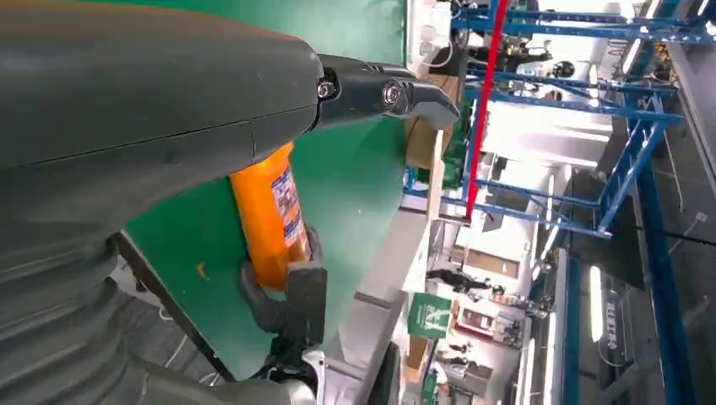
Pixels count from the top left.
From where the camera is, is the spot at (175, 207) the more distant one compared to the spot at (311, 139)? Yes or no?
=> No
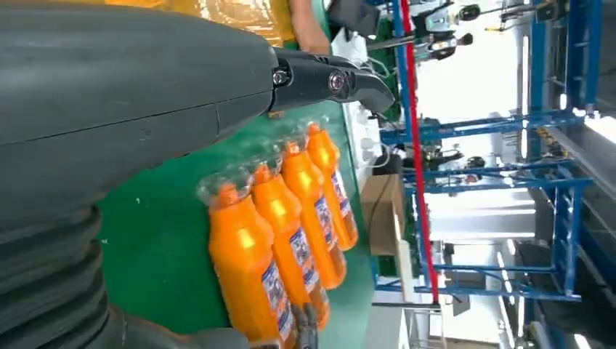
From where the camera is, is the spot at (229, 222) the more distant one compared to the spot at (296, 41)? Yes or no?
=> No
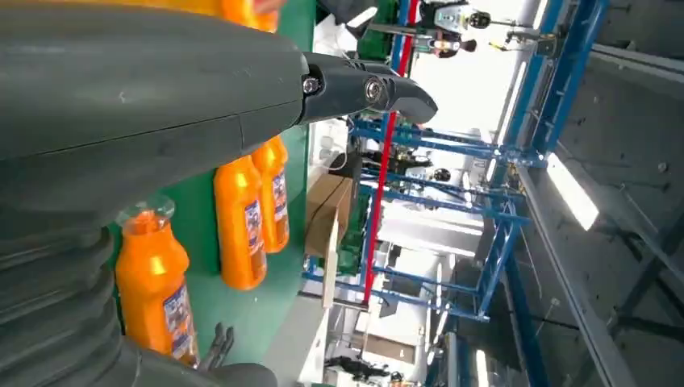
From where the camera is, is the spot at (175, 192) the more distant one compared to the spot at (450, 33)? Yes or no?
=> No
